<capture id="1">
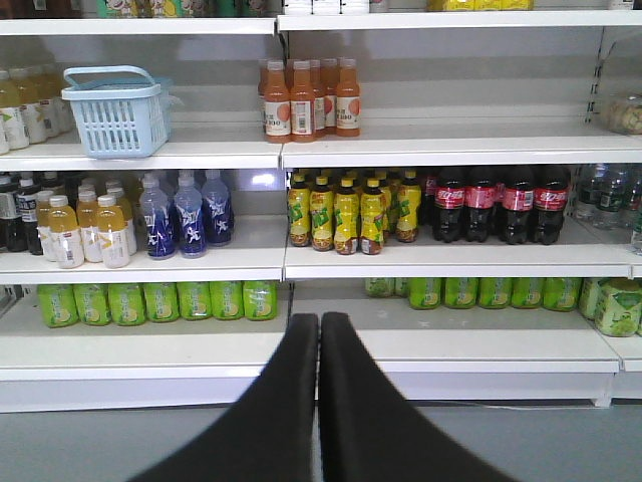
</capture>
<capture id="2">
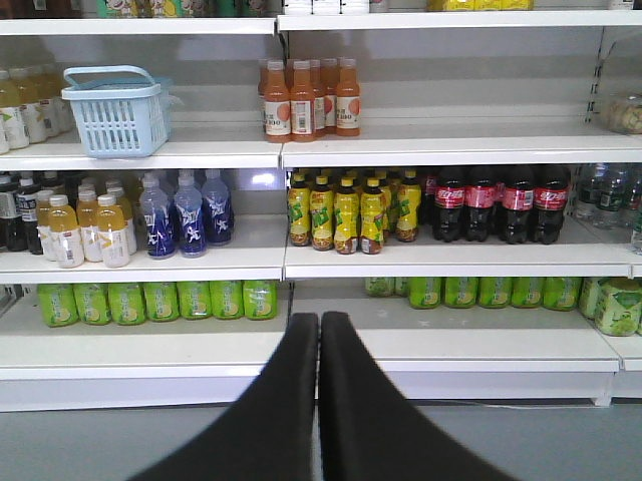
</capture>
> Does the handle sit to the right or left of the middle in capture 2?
Left
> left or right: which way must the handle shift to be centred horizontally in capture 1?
Right
